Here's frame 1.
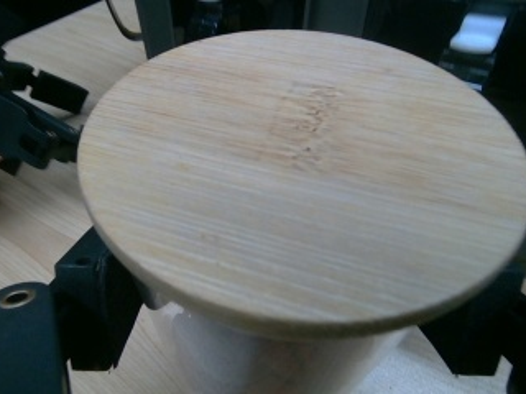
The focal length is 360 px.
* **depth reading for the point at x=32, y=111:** 18.4 centimetres
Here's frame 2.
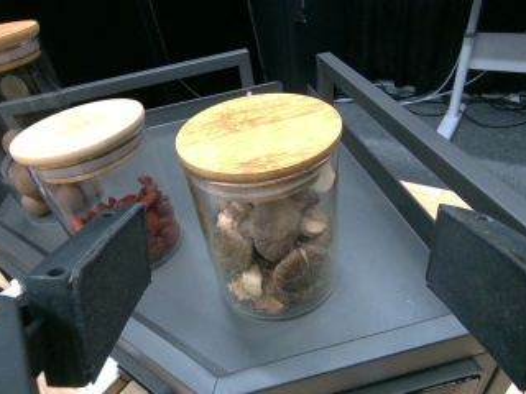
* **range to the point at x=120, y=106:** 19.3 centimetres
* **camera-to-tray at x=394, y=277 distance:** 18.4 centimetres
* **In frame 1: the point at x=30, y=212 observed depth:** 22.1 centimetres
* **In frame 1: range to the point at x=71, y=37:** 40.7 centimetres
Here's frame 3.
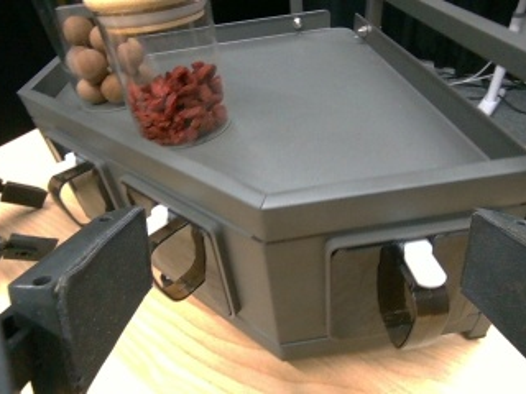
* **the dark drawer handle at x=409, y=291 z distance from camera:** 15.6 centimetres
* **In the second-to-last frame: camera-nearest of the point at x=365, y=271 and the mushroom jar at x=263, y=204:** the mushroom jar at x=263, y=204
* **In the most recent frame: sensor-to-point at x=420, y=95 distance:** 24.5 centimetres
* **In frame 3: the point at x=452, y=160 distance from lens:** 18.7 centimetres
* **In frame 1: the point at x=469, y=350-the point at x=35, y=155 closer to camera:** the point at x=469, y=350
